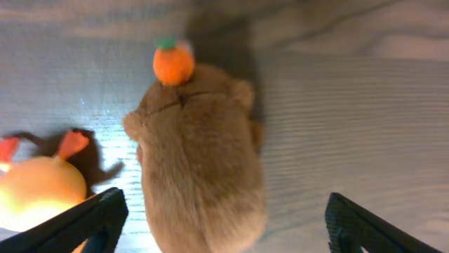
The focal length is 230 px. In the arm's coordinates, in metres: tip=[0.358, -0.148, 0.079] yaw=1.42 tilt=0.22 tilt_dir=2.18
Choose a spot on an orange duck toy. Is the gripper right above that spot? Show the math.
Orange duck toy: at (43, 183)
Going straight down, the gripper lands at: (217, 190)
Gap right in the image ≈ -0.104 m
Gap up in the image ≈ -0.014 m (as if seen from straight overhead; perspective puts the point's pixel above the landing spot)
Image right, in the arm's axes = (cos(yaw), sin(yaw)) = (cos(1.42), sin(1.42)) = (0.150, 0.989)
Image up, in the arm's axes = (-sin(yaw), cos(yaw)) = (-0.989, 0.150)
Move = gap right * image right + gap up * image up = -0.104 * (0.150, 0.989) + (-0.014) * (-0.989, 0.150) = (-0.002, -0.105) m
Target = tip + move = (0.358, -0.148) + (-0.002, -0.105) = (0.356, -0.253) m
Length of the move = sqrt((-0.002)^2 + (-0.105)^2) = 0.105 m
Lined up (within 0.02 m)? 0.105 >= 0.02, so no
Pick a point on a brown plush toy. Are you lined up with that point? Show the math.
Brown plush toy: at (197, 134)
Going straight down, the gripper lands at: (217, 190)
Gap right in the image ≈ -0.009 m
Gap up in the image ≈ 0.024 m
Image right, in the arm's axes = (cos(yaw), sin(yaw)) = (cos(1.42), sin(1.42)) = (0.150, 0.989)
Image up, in the arm's axes = (-sin(yaw), cos(yaw)) = (-0.989, 0.150)
Move = gap right * image right + gap up * image up = -0.009 * (0.150, 0.989) + 0.024 * (-0.989, 0.150) = (-0.025, -0.005) m
Target = tip + move = (0.358, -0.148) + (-0.025, -0.005) = (0.333, -0.153) m
Length of the move = sqrt((-0.025)^2 + (-0.005)^2) = 0.025 m
Lined up (within 0.02 m)? 0.025 >= 0.02, so no
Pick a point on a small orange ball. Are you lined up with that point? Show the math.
Small orange ball: at (173, 62)
Going straight down, the gripper lands at: (217, 190)
Gap right in the image ≈ -0.020 m
Gap up in the image ≈ 0.059 m
Image right, in the arm's axes = (cos(yaw), sin(yaw)) = (cos(1.42), sin(1.42)) = (0.150, 0.989)
Image up, in the arm's axes = (-sin(yaw), cos(yaw)) = (-0.989, 0.150)
Move = gap right * image right + gap up * image up = -0.020 * (0.150, 0.989) + 0.059 * (-0.989, 0.150) = (-0.061, -0.011) m
Target = tip + move = (0.358, -0.148) + (-0.061, -0.011) = (0.297, -0.159) m
Length of the move = sqrt((-0.061)^2 + (-0.011)^2) = 0.062 m
Lined up (within 0.02 m)? 0.062 >= 0.02, so no
